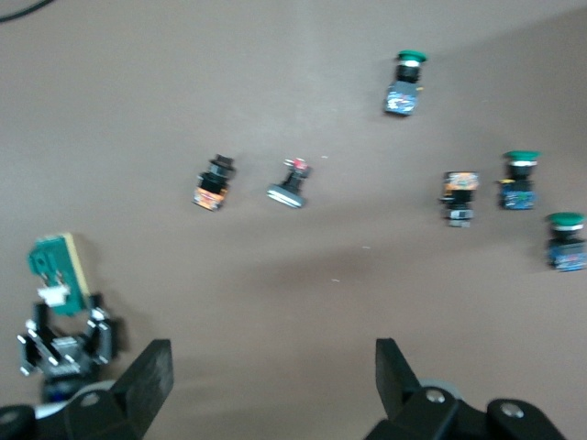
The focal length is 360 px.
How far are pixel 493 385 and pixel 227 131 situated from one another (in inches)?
22.04

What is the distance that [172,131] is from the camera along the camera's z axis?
0.504 m

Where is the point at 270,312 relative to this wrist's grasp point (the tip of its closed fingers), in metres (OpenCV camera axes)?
(-0.029, 0.080, 0.382)

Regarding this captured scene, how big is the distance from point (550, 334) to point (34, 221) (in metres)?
0.802

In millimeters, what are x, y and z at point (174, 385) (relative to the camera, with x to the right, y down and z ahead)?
(-199, 269, 578)

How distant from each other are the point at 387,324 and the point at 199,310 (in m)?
0.291

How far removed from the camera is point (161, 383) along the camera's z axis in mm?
141

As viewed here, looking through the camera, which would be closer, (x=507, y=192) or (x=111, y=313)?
(x=507, y=192)

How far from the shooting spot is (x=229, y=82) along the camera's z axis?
1.602 feet

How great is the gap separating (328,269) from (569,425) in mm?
455

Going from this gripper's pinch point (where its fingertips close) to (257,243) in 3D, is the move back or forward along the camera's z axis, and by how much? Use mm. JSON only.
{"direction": "forward", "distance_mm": 363}

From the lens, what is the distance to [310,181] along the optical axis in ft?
1.663

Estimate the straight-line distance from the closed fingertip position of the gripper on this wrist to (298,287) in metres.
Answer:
0.375

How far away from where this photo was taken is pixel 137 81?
0.494 meters

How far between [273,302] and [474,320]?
0.305m

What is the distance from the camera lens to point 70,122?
0.508m

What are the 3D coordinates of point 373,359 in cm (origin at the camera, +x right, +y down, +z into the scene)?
(12.1, 21.6, 55.1)

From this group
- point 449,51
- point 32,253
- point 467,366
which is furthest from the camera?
point 467,366

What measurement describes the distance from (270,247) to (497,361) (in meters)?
0.391

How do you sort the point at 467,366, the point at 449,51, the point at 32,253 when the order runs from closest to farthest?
the point at 449,51
the point at 32,253
the point at 467,366

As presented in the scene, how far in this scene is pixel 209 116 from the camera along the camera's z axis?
1.633ft

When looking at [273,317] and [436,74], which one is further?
[273,317]

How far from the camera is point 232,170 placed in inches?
19.74

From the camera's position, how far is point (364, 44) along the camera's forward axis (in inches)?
18.53

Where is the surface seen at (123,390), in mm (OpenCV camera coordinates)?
(-56, 55, 114)

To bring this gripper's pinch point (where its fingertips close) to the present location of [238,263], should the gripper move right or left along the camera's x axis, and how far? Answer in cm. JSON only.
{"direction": "left", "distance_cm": 7.5}

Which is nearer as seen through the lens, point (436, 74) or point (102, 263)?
point (436, 74)
